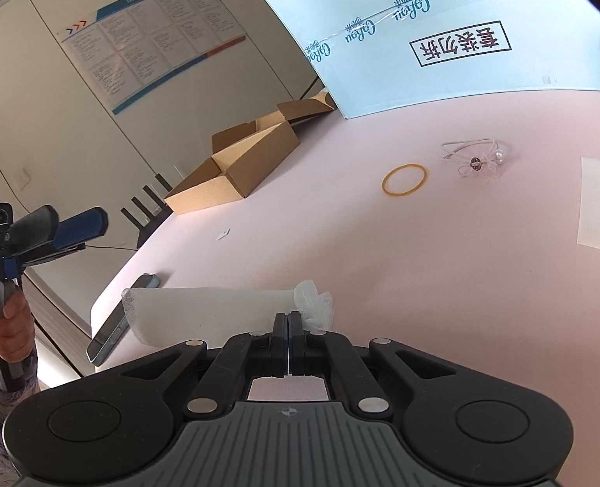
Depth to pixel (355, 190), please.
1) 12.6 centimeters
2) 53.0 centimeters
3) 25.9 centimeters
3) 25.9 centimeters

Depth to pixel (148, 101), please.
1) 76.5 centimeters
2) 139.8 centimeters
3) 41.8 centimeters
2) 139.8 centimeters

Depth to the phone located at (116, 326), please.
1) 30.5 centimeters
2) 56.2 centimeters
1) 30.5 centimeters

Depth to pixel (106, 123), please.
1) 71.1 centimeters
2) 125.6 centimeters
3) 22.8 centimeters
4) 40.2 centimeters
2) 125.6 centimeters

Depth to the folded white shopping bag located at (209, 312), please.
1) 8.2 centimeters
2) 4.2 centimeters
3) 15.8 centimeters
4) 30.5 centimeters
3) 15.8 centimeters

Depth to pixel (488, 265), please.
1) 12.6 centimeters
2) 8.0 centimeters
1) 12.6 centimeters

